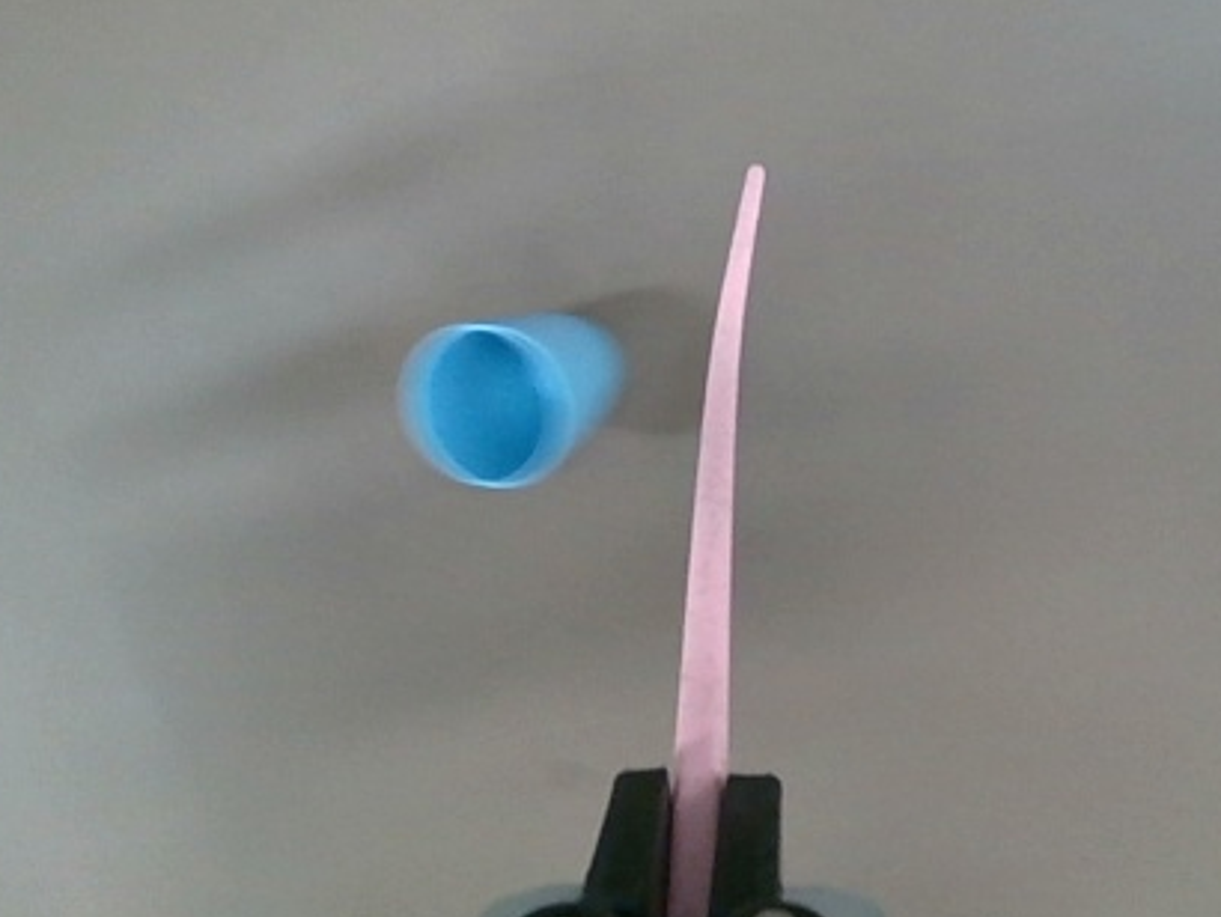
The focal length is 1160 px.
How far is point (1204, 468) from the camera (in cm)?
56.7
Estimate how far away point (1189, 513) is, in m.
0.57
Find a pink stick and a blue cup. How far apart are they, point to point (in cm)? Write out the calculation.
Pink stick: pixel (701, 730), depth ≈ 16.6 cm
Blue cup: pixel (504, 397), depth ≈ 60.0 cm
Difference across the image ≈ 14.0 cm
Depth difference = 60.0 - 16.6 = 43.4 cm
Distance = √(difference across the image² + depth difference²) = √(14.0² + 43.4²) = 45.6 cm
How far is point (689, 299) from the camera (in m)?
0.60
